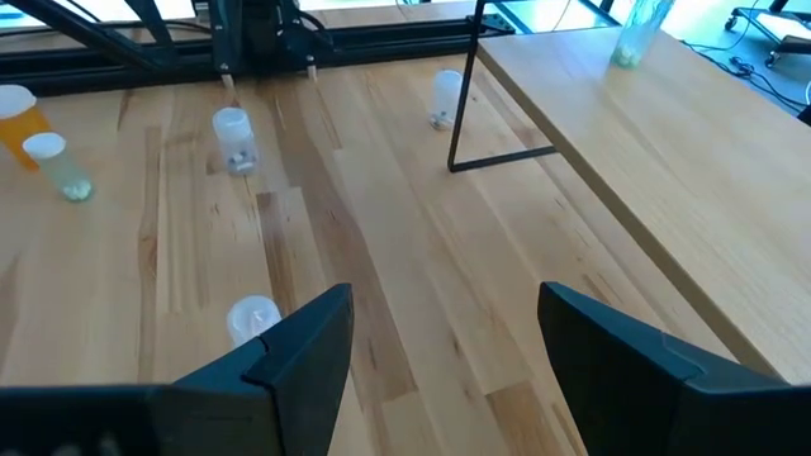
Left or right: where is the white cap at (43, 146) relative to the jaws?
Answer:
Left, I think.
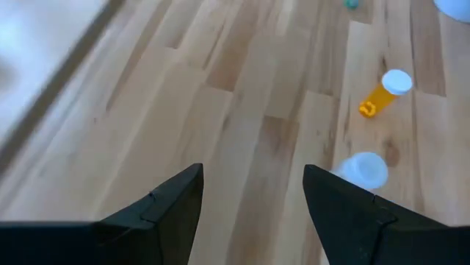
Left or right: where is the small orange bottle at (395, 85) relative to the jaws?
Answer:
Right, I think.
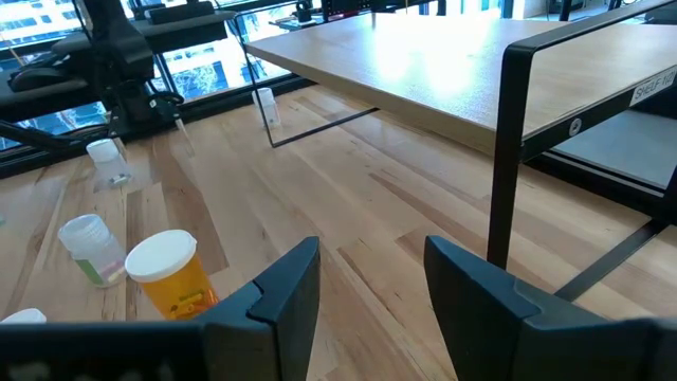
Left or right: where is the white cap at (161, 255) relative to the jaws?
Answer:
Left, I think.
